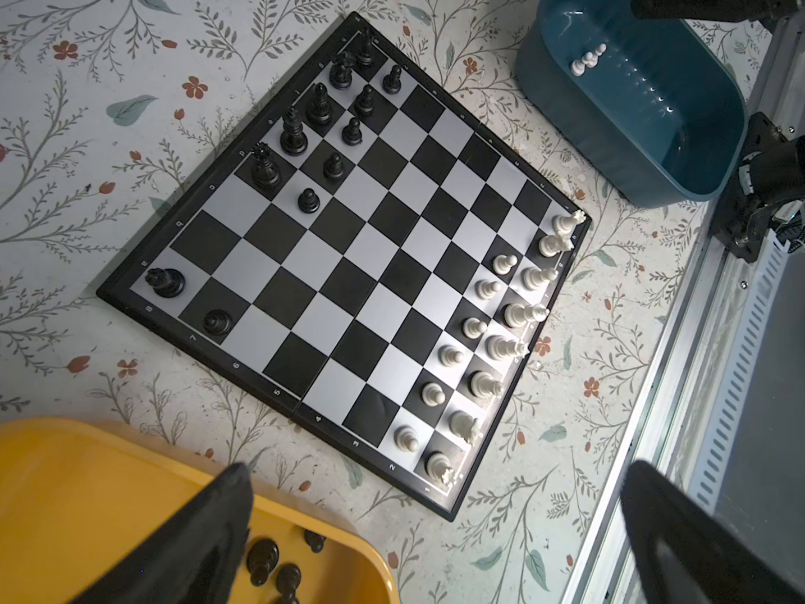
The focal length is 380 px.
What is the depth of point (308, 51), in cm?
32.6
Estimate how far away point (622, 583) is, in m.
0.339
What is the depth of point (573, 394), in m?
0.355
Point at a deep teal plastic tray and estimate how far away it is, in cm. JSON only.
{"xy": [651, 113], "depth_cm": 44.6}
